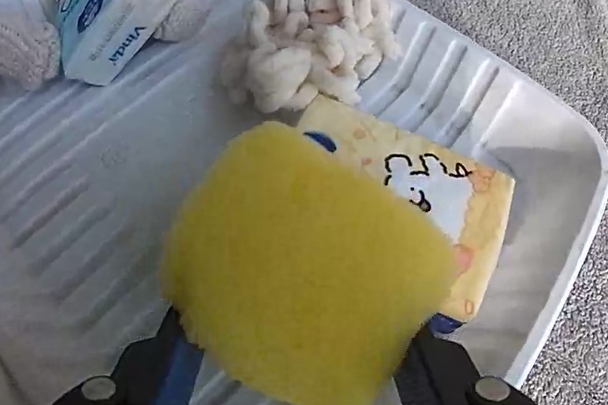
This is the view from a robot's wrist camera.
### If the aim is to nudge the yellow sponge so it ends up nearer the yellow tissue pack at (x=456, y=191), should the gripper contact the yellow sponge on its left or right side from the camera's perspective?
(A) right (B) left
B

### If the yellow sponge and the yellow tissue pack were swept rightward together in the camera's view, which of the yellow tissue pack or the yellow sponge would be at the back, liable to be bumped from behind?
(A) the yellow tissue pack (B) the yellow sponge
B

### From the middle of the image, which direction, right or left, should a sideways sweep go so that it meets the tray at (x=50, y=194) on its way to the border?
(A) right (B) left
B

